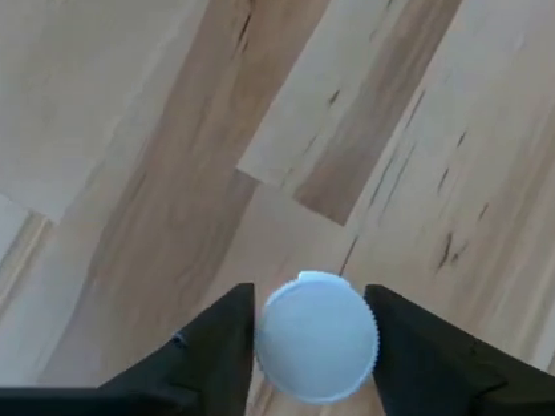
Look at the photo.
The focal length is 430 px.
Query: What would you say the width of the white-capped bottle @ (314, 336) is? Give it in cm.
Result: About 2.7 centimeters.
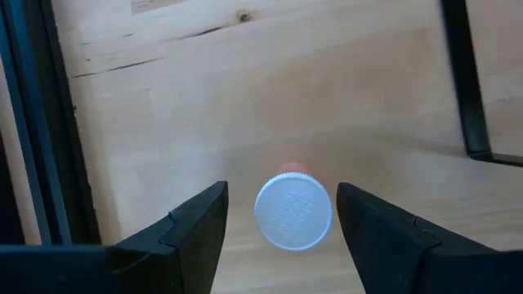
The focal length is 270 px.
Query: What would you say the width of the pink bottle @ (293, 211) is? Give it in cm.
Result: About 2.7 centimeters.
